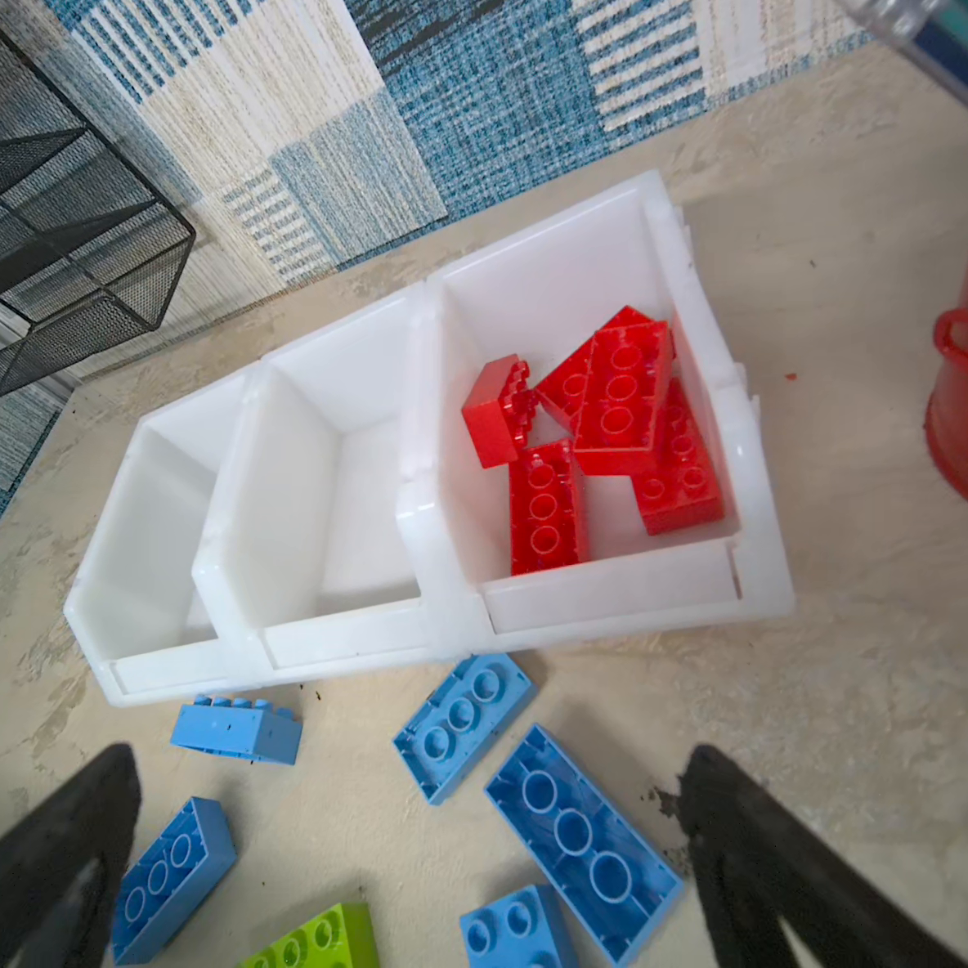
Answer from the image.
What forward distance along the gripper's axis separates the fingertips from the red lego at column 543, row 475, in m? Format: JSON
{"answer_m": 0.176}
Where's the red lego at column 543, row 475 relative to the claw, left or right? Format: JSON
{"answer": "right"}
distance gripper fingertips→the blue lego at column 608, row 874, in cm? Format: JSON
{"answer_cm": 13.2}
